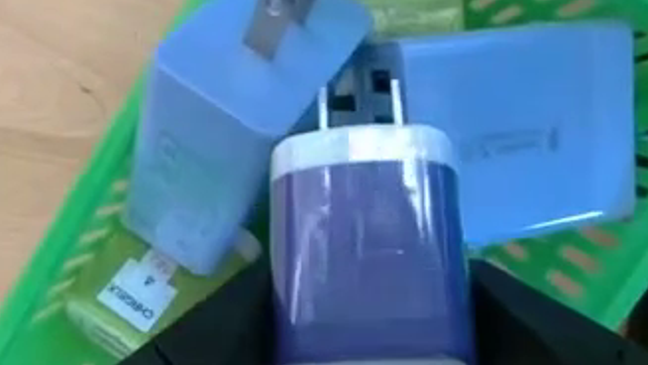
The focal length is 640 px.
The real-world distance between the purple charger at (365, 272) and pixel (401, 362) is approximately 1.3 centimeters.
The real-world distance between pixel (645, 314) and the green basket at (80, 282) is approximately 15.3 centimeters.
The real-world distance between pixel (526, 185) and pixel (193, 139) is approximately 6.8 centimeters.
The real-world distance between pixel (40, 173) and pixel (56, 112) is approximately 1.8 centimeters.
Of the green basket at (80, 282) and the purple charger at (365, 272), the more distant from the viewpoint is the green basket.
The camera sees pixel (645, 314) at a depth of 18.5 centimeters.
